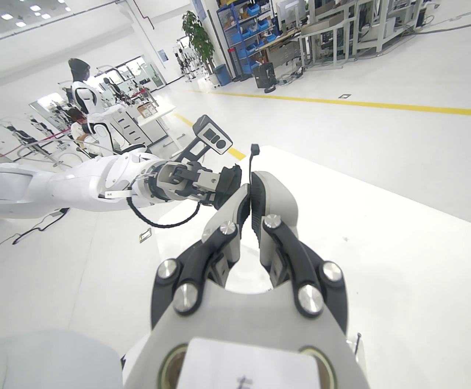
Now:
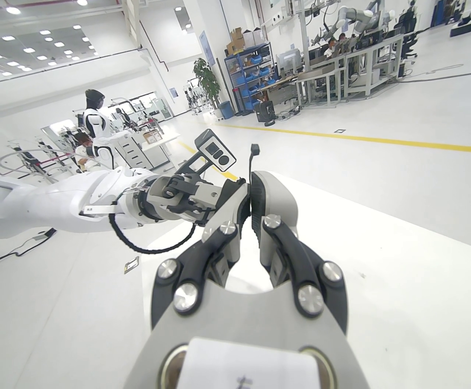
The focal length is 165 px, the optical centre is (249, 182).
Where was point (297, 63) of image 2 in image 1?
[301, 13]
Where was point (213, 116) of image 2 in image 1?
[208, 83]
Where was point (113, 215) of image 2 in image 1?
[130, 198]
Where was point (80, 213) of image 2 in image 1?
[99, 196]
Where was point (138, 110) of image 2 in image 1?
[127, 79]
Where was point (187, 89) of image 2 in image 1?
[177, 51]
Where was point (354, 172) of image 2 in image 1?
[356, 142]
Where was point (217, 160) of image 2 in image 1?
[214, 144]
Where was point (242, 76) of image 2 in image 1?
[238, 32]
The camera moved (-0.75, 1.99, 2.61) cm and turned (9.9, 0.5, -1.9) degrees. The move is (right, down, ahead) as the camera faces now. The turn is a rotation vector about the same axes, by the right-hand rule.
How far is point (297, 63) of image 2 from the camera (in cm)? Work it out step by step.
In image 1: (301, 13)
Lens distortion: small
With the camera's turn undone = (301, 13) rotated by (-9.9, -0.5, 1.9) degrees = (297, 65)
Shift in y = 65 - 63 = 2 px, too small to triangulate
Depth by eye: about 369.1 cm
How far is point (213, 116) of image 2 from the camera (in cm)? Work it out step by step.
In image 1: (208, 83)
Lens distortion: small
With the camera's turn undone = (208, 83) rotated by (-9.9, -0.5, 1.9) degrees = (212, 117)
Shift in x = 212 - 213 = -1 px, too small to triangulate
Depth by eye: about 568.8 cm
